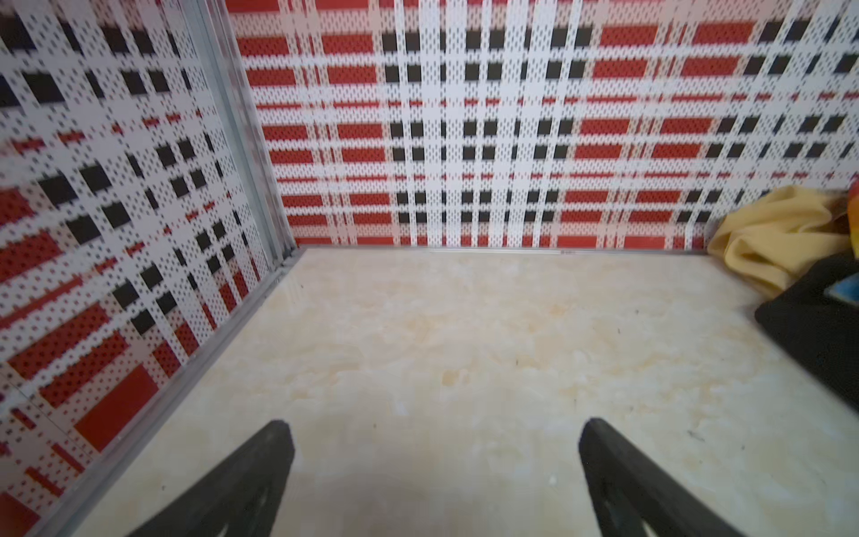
| gripper lateral delta to the large plain matte black cloth near <785, 314> | 0.374 metres to the right |
| the large plain matte black cloth near <785, 314> forward offset from the jaw tips along the tool axis | 0.197 metres |
